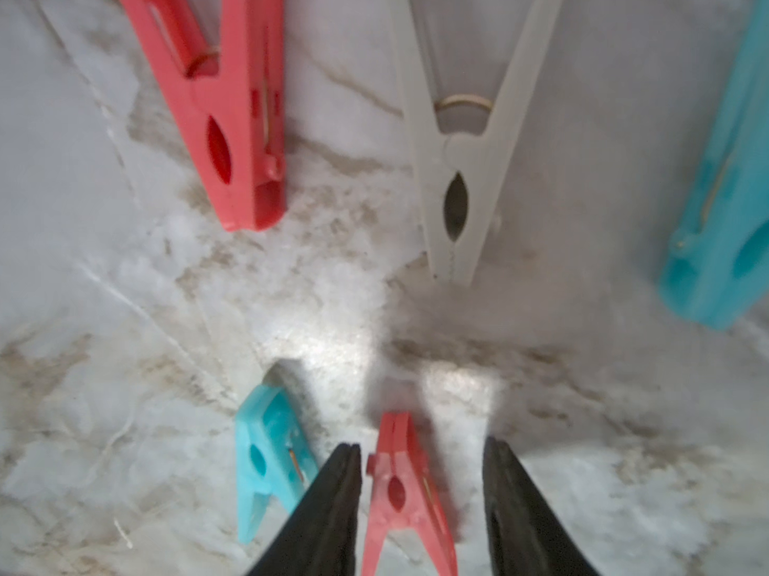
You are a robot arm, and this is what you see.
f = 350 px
The horizontal and vertical correction to target the red clothespin seen at x=405, y=496 is 0.006 meters left and 0.011 meters down.
The estimated depth of the red clothespin seen at x=405, y=496 from the camera is 0.098 meters.
